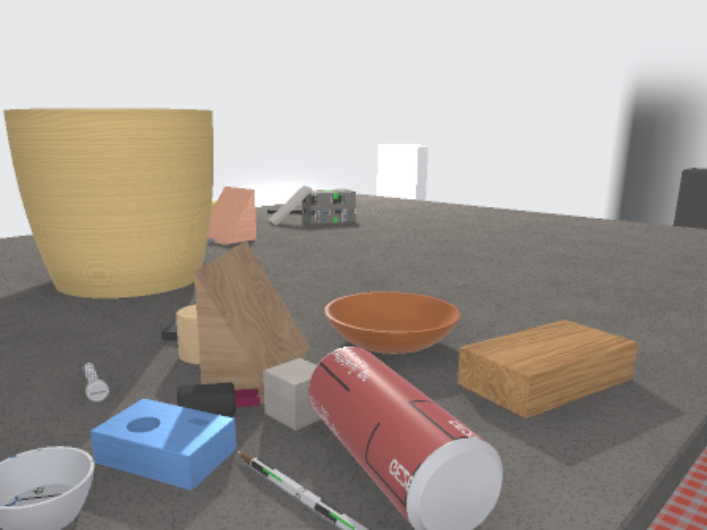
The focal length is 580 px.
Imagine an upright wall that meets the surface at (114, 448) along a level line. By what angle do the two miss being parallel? 0°
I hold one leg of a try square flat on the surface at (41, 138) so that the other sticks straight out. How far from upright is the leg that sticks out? 89°
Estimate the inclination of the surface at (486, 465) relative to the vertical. 1°
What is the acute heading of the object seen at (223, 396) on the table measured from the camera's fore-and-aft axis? 77°
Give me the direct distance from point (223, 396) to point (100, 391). 4 inches
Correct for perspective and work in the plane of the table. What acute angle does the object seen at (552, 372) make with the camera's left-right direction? 35°
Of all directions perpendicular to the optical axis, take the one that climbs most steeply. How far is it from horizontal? 77°
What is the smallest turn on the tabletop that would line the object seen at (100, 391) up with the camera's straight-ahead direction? 31°
